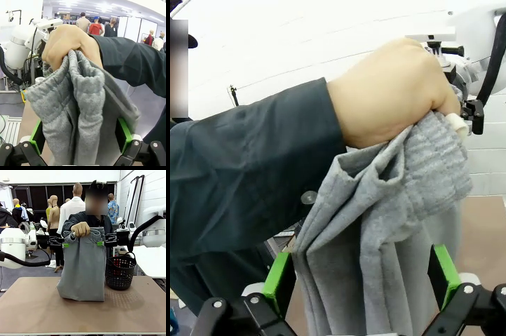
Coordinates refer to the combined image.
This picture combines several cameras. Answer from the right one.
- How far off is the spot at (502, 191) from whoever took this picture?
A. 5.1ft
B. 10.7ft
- A
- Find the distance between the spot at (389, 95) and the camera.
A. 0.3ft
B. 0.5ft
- B
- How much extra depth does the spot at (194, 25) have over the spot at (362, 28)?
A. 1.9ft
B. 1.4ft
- B
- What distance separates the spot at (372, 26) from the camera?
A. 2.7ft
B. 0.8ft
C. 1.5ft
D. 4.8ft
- D
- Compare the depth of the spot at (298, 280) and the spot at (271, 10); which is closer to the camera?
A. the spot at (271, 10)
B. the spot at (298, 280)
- B
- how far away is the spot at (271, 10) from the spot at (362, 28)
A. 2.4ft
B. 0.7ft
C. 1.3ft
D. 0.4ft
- A
